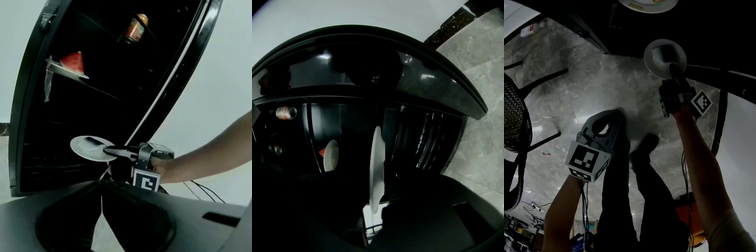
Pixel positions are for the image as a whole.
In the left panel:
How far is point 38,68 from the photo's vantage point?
132 millimetres

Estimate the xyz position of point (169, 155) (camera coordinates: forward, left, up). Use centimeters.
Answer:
(30.0, -11.7, -7.8)

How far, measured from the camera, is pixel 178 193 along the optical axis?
0.68m

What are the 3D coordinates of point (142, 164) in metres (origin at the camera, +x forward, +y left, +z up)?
(0.248, -0.038, -0.085)

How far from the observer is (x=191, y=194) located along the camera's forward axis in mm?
632

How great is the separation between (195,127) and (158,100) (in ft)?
1.34

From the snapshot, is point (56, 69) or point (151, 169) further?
point (151, 169)

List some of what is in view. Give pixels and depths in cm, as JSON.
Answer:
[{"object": "fridge", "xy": [104, 48], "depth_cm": 40.4}, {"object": "can", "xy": [135, 27], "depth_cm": 34.0}]

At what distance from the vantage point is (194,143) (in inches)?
25.69

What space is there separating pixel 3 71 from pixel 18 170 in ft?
1.27

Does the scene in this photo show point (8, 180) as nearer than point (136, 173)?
No

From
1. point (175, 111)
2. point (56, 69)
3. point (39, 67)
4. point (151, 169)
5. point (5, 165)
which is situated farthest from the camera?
point (175, 111)

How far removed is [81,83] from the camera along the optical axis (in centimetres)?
24.2

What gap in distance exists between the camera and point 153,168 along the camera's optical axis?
0.26 meters

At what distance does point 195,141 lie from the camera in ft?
2.13

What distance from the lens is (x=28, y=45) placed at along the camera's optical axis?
0.348 feet

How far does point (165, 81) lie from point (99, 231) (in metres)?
0.62

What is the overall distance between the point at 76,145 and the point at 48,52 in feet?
0.84
